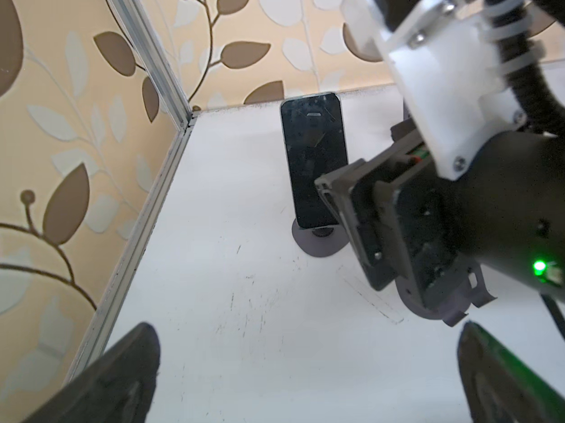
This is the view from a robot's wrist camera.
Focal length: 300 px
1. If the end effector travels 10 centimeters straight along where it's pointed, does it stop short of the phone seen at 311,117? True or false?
true
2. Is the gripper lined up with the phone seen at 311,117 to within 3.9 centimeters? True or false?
true
